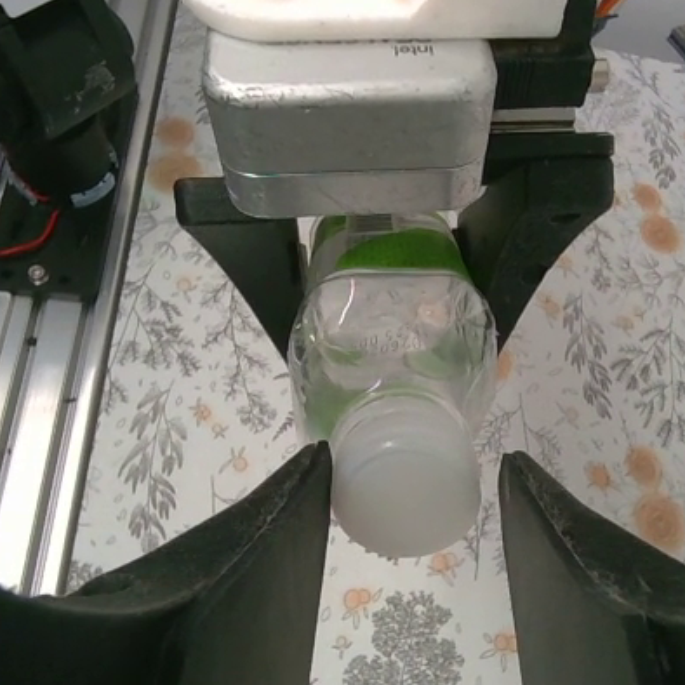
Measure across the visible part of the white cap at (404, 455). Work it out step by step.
Real size ~ 3.6 cm
Edges: (404, 395), (404, 557)
Apparent size = 557 - 395 = 162 px
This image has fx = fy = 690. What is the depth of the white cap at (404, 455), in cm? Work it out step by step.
Distance from the camera = focal length * real size / apparent size = 690 * 3.6 / 162 = 15.3 cm
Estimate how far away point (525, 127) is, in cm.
15.5
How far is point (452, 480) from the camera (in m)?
0.146
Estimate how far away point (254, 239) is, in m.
0.181
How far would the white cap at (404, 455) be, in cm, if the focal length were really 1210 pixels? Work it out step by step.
Distance from the camera = focal length * real size / apparent size = 1210 * 3.6 / 162 = 26.9 cm
